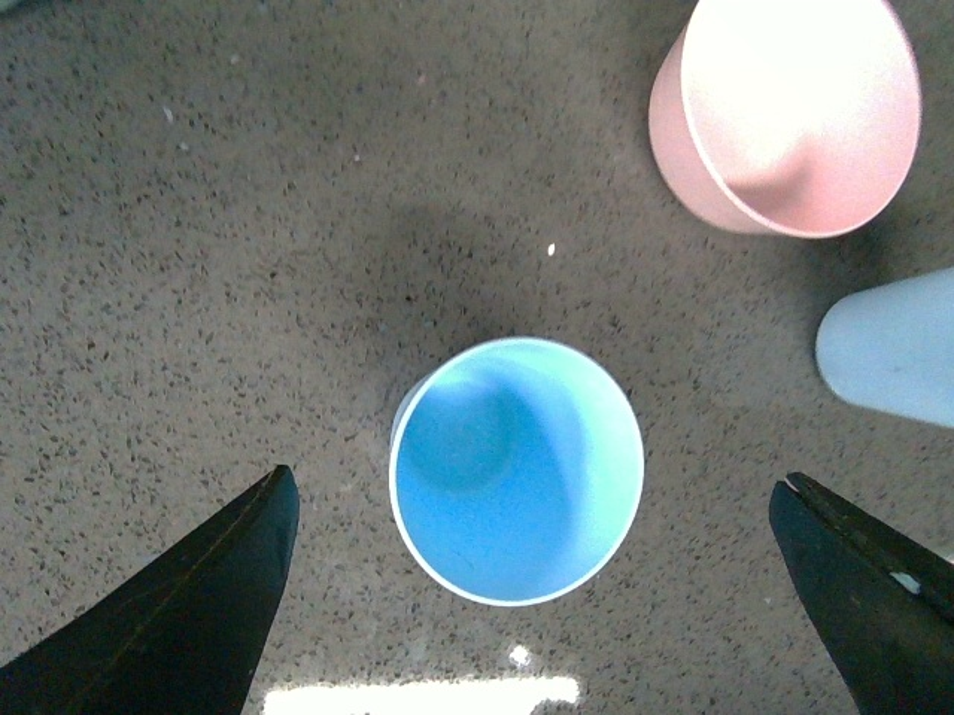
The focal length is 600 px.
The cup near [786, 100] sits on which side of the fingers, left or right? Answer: right
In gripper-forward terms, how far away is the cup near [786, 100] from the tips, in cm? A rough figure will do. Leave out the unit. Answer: 23
